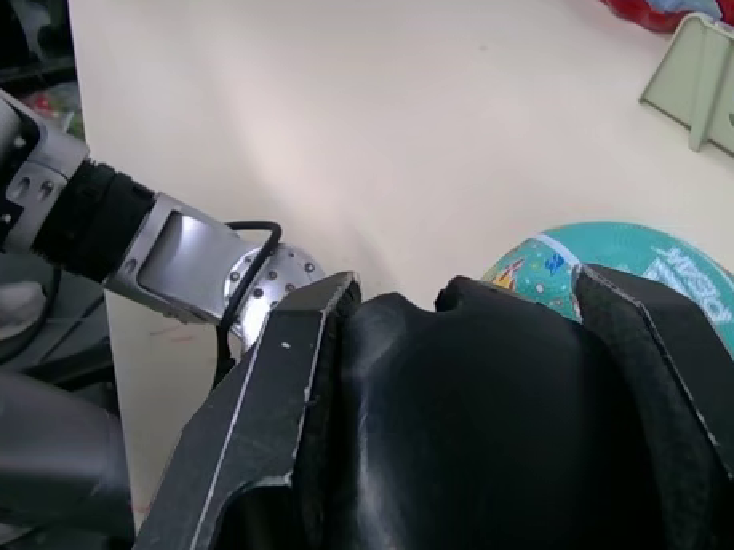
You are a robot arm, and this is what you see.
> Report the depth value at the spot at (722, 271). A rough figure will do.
0.27 meters
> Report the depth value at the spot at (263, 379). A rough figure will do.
0.07 meters
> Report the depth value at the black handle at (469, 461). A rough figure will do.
0.07 meters
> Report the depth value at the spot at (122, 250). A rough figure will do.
0.34 meters
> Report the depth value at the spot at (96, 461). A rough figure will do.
0.55 meters
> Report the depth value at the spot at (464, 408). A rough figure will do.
0.07 meters
